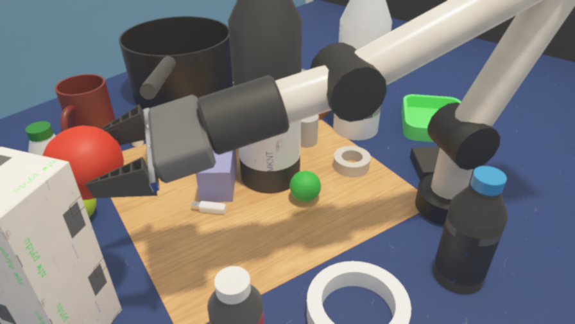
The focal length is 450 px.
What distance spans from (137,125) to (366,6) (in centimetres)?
36.3

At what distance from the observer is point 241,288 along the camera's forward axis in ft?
1.241

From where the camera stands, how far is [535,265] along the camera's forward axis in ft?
1.745

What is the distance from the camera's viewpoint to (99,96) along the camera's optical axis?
2.200 feet

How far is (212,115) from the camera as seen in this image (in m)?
0.411

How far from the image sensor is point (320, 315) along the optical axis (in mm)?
452

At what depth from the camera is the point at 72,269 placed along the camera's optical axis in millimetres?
399

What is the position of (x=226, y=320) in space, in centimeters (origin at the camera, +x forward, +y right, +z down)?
(38.5, -5.2, 13.5)

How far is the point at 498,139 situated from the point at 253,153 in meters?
0.301

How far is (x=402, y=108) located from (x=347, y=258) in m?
0.373

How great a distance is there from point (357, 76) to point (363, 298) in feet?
0.797

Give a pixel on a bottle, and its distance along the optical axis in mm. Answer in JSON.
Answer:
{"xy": [235, 299], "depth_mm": 378}

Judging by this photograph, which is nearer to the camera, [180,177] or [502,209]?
[180,177]

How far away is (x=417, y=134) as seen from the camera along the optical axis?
740 millimetres

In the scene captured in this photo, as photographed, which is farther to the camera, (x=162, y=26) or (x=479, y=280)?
(x=162, y=26)

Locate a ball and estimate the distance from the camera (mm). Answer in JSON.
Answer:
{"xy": [305, 186], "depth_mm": 597}

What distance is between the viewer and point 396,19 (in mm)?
1226

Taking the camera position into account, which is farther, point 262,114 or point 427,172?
point 427,172

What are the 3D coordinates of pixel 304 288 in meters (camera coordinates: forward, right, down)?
(0.508, 0.019, 0.141)
